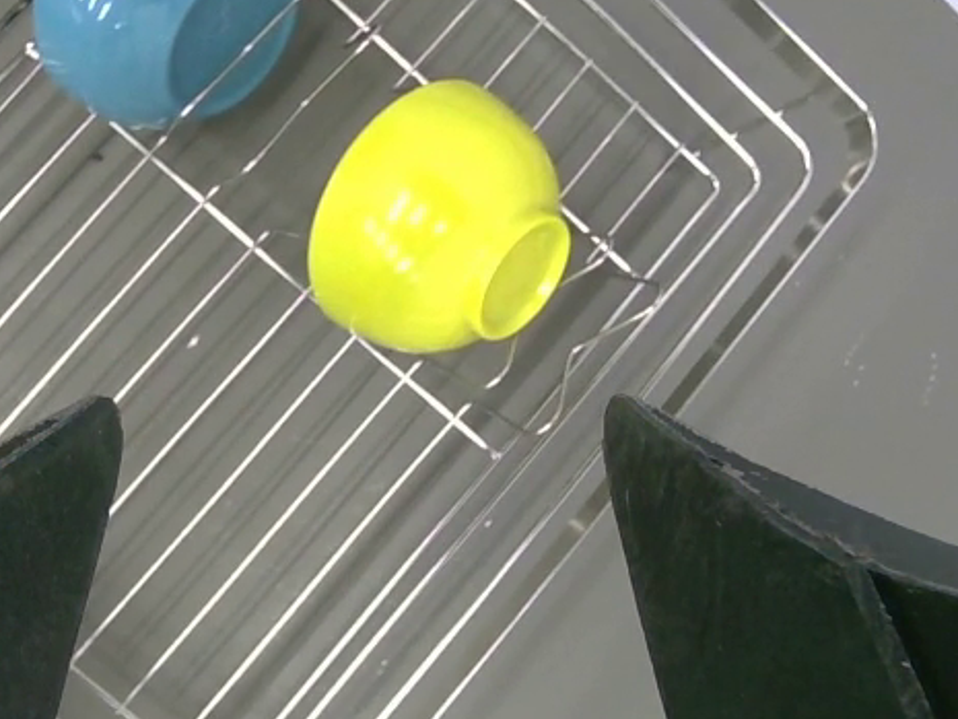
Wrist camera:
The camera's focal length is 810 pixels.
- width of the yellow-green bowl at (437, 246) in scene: 9.8cm.
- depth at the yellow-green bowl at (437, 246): 28.6cm.
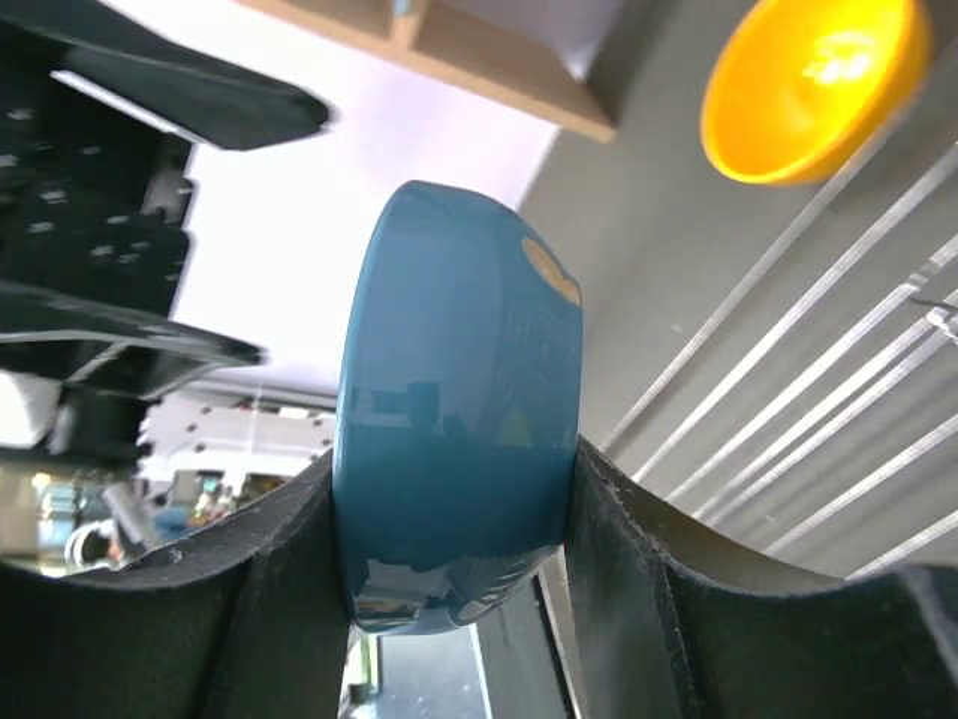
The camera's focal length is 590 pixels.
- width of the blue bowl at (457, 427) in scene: 4.7cm.
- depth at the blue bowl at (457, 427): 10.7cm.
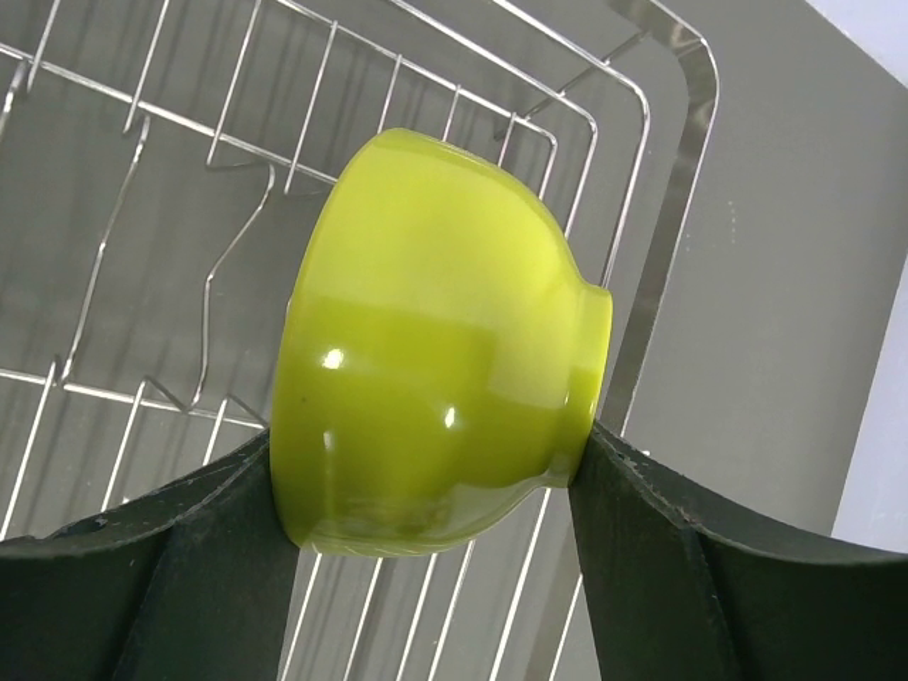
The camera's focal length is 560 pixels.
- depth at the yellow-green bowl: 10.2cm.
